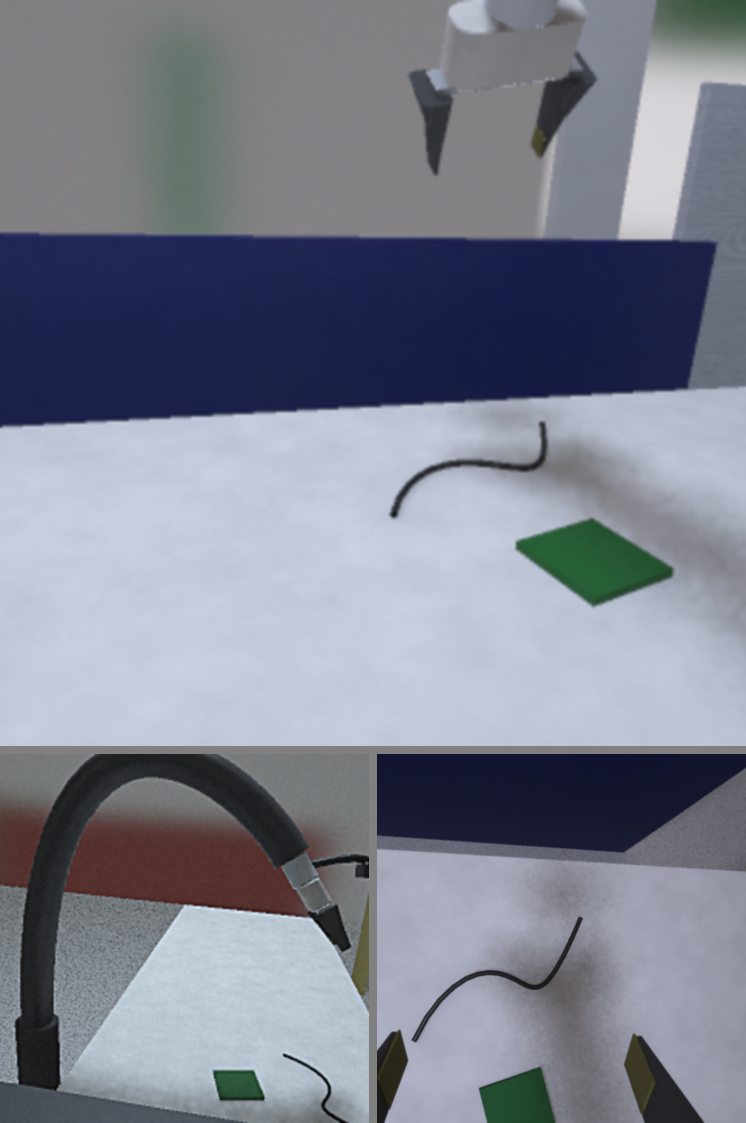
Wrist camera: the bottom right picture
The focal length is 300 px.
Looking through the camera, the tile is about 0.369 metres away.
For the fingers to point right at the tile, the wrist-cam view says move down.
